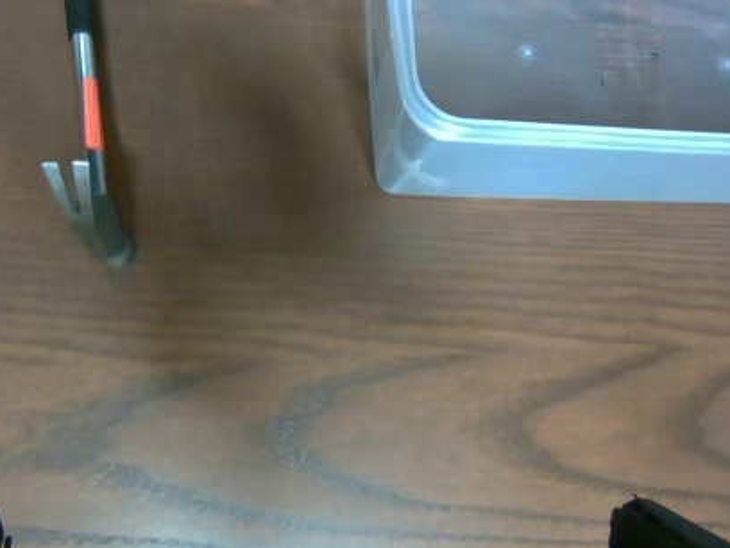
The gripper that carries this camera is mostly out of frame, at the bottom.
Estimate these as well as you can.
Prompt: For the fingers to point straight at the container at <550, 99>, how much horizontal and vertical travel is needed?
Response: right: 0.119 m / up: 0.044 m

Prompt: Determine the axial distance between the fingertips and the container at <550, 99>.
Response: 0.258 m

